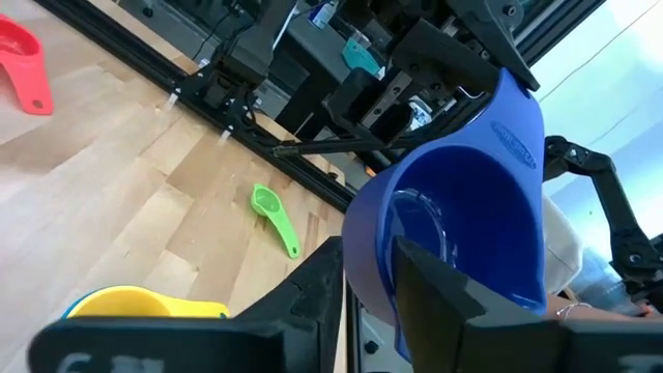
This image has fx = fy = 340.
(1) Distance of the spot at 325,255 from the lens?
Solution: 3.5 inches
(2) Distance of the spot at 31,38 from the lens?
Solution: 16.6 inches
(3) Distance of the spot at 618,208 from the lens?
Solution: 26.1 inches
